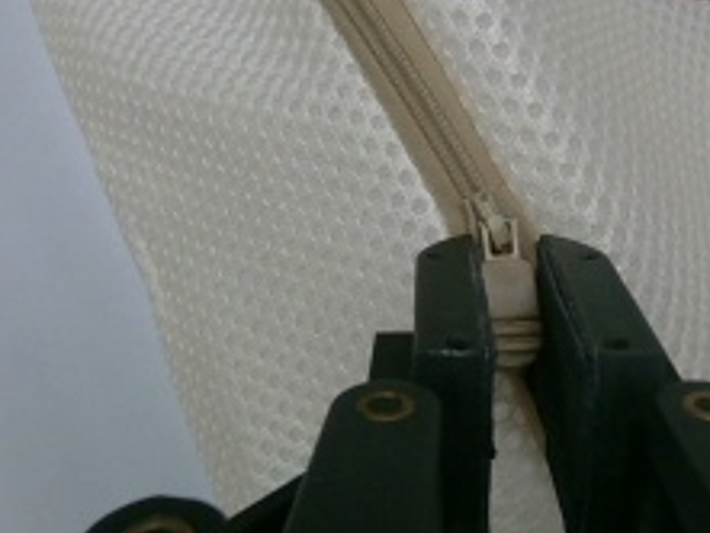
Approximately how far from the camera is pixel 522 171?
3.84 inches

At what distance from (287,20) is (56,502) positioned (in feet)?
0.339

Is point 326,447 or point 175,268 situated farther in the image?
point 175,268

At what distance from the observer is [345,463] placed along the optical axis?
0.201ft

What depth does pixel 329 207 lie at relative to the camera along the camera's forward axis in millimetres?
112

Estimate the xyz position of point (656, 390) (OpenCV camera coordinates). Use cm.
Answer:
(3.1, 1.3, 6.8)

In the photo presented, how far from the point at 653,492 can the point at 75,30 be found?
0.482 feet

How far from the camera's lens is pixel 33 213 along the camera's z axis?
0.164m

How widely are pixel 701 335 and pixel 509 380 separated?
0.062m

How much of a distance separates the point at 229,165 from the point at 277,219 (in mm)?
15

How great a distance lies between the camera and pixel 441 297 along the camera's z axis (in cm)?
8.1

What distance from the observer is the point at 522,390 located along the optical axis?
3.62 inches

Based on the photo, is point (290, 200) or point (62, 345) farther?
point (62, 345)

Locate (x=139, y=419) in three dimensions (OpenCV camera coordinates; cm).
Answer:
(-4.3, 3.1, 14.8)

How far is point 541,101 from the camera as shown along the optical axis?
0.351 feet

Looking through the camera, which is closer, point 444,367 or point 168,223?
point 444,367

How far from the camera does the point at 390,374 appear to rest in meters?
0.078

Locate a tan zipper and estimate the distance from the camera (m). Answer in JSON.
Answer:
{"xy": [409, 72], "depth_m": 0.099}
